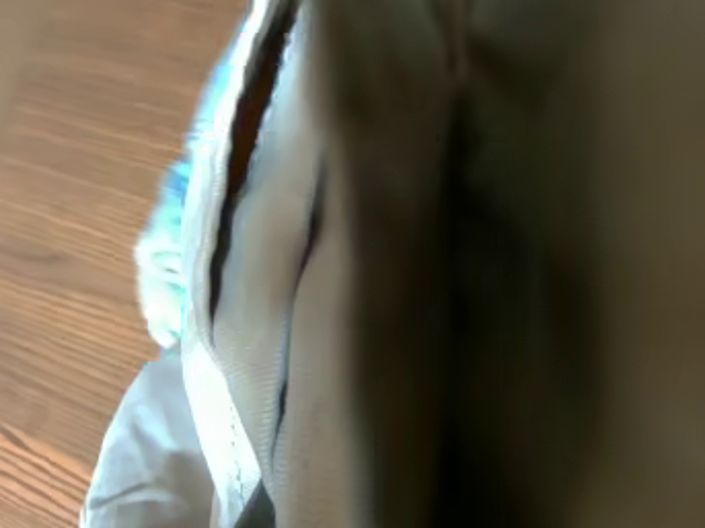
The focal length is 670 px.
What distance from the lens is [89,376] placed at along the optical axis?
0.46 metres

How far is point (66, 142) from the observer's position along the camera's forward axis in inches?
19.61

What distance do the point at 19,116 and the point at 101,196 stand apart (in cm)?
10.9

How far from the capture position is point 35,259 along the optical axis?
488mm

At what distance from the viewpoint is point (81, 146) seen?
0.49 meters

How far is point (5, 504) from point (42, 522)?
0.03 metres

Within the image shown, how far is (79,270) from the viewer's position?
47.4 cm

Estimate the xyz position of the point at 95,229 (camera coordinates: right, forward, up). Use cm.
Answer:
(-18.0, 47.6, 2.5)

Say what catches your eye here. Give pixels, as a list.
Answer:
- pale beige shorts (625, 239)

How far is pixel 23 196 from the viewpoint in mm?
502

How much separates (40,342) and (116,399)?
7.7 centimetres

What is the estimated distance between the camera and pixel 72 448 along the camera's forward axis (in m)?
0.45

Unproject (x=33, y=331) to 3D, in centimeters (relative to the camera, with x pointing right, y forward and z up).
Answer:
(-22.2, 47.7, -4.7)

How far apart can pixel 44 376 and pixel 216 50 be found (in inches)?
10.05

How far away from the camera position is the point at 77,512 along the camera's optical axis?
44.1cm
